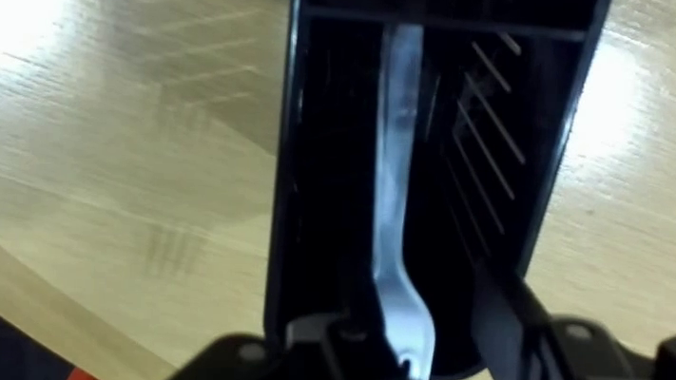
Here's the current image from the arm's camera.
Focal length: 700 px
Question: Along the viewing direction, how far away is pixel [138, 216]? No need to be exact. Reply in plain English.
Answer: Pixel [138, 216] sits about 27 centimeters away.

Question: Along the viewing direction, how far away is pixel [635, 306]? No need to be exact. Reply in plain English.
Answer: Pixel [635, 306] sits about 31 centimeters away.

Question: Along the viewing direction, how far away is pixel [17, 99]? No need to be exact. Reply in plain English.
Answer: Pixel [17, 99] sits about 24 centimeters away.

Question: Along the viewing direction, how far away is pixel [390, 217]? No need to be exact. Reply in plain English.
Answer: Pixel [390, 217] sits about 18 centimeters away.

Question: Along the viewing direction, how far away is pixel [631, 316]? No need to be exact. Reply in plain English.
Answer: Pixel [631, 316] sits about 31 centimeters away.

Question: Along the viewing direction, how far away is pixel [527, 164]? No need to be exact. Reply in plain English.
Answer: Pixel [527, 164] sits about 16 centimeters away.

